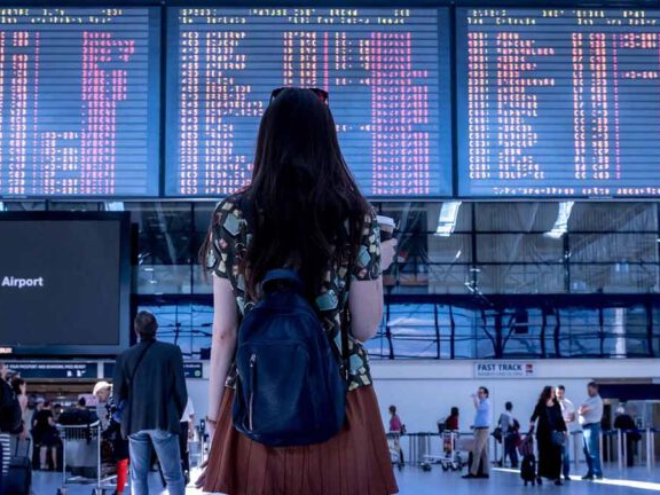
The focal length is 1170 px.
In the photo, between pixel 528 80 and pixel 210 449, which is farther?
pixel 528 80

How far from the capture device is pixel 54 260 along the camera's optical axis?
16.4 m

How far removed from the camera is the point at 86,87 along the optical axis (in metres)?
13.8

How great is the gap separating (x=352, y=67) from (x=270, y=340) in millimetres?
11584

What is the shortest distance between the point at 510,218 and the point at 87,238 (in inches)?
715

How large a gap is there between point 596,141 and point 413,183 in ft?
7.30

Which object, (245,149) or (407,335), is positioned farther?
(407,335)

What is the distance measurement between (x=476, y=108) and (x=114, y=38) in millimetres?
4392

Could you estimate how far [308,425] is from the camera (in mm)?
2416

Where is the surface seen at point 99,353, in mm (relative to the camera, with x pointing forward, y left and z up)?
(16193, 3217, -1477)

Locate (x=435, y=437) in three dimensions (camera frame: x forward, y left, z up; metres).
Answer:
(29.56, -2.68, -4.80)

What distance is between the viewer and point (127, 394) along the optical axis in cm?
799

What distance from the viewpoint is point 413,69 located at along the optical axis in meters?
13.8

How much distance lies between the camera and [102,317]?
16.3 m

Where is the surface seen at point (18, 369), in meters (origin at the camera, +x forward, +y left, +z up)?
(18.60, 4.98, -1.96)

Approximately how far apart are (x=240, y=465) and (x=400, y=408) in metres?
27.3

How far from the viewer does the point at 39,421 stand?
2199cm

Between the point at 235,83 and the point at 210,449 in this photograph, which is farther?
the point at 235,83

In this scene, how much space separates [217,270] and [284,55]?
11.2 meters

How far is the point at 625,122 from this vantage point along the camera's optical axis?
13.9 meters

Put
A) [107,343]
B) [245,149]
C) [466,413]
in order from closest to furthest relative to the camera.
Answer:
[245,149], [107,343], [466,413]

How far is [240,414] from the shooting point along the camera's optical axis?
2.49 metres

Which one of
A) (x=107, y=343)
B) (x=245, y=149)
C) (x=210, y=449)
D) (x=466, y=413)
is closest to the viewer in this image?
(x=210, y=449)
